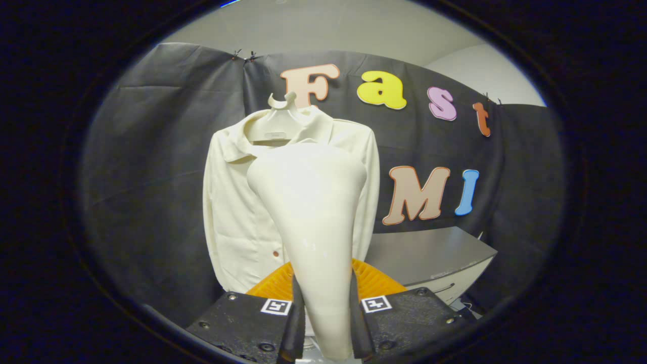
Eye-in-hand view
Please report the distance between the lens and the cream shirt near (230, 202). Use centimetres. 32.6 centimetres.
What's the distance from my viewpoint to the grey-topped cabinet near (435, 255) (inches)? 15.8 inches.
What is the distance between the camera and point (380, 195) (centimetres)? 70.0 centimetres.
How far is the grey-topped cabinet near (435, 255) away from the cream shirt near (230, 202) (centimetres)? 60.3 centimetres.
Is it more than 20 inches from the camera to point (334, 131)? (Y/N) N.
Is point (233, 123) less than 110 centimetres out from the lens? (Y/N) Y.
